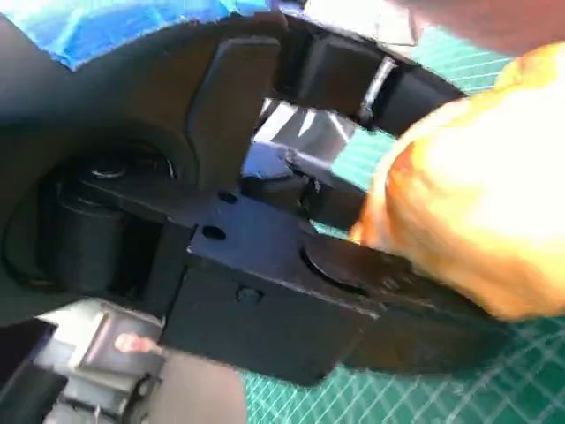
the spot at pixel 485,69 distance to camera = 212 millimetres
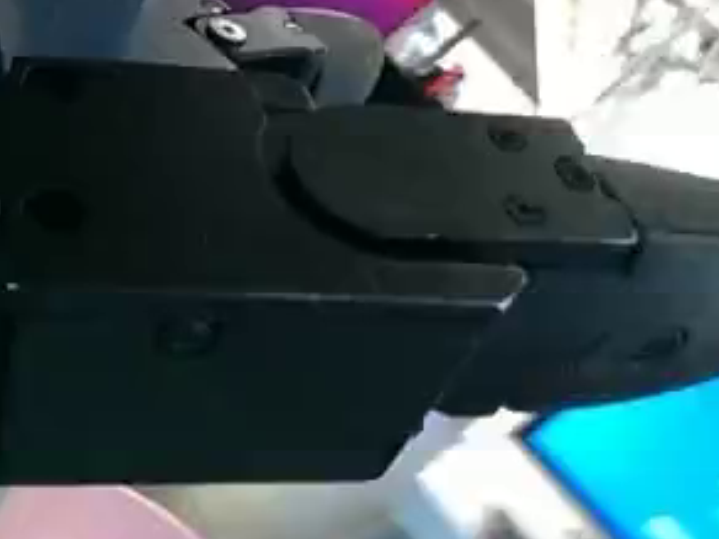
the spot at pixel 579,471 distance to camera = 1193 millimetres
